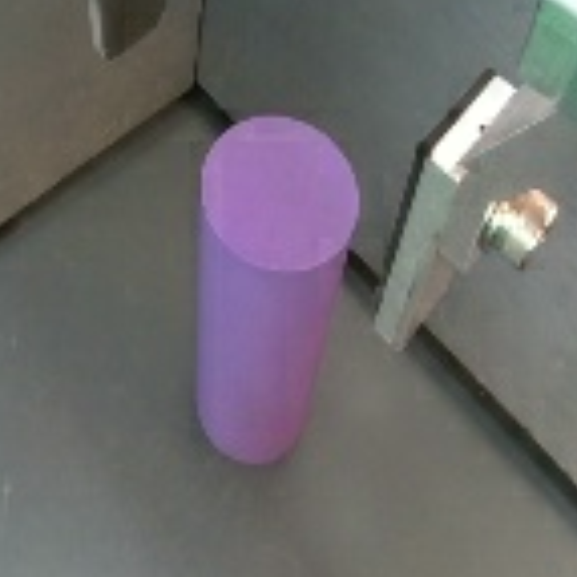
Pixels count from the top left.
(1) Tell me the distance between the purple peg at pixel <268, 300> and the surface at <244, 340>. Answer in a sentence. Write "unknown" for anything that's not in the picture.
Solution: It comes to 1.9 cm.
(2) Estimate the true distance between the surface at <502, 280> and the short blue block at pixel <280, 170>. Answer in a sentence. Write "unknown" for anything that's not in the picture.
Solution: unknown
